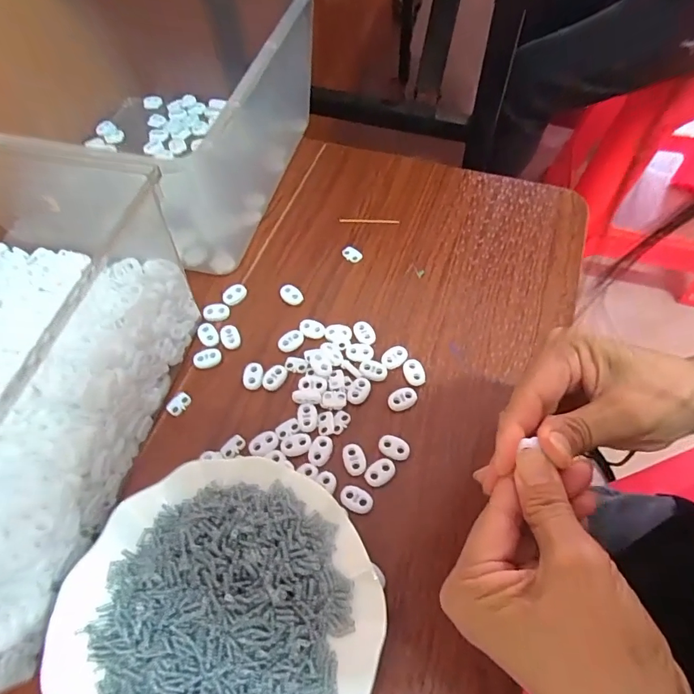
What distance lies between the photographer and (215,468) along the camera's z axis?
1.004 ft

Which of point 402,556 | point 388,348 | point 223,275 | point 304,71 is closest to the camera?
point 402,556

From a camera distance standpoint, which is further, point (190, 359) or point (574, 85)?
point (574, 85)

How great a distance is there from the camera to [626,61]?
645 mm

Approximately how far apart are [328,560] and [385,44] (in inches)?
59.86

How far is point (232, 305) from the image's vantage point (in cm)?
39.4

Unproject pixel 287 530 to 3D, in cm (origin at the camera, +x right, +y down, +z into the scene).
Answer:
(-3.8, 11.7, 28.2)

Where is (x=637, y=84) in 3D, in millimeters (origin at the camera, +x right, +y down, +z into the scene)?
(440, -398, 673)

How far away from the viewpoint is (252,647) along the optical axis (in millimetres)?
256

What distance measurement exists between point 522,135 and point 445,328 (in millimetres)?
575

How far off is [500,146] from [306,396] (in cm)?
67.2

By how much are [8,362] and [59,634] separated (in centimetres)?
17.4

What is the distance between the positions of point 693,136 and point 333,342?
3.736ft

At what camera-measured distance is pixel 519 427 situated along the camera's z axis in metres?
0.23

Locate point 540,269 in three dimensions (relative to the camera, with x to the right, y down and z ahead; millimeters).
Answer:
(177, -71, 407)

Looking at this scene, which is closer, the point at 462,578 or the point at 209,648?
the point at 462,578

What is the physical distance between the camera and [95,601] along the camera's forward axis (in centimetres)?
27.5

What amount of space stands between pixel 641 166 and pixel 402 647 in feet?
3.00

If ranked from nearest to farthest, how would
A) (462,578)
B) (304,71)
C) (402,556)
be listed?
(462,578), (402,556), (304,71)

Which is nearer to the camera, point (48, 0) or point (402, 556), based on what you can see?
point (402, 556)

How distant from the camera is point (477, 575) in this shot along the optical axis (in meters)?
0.19

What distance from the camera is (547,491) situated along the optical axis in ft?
0.67

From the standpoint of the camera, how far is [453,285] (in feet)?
1.32
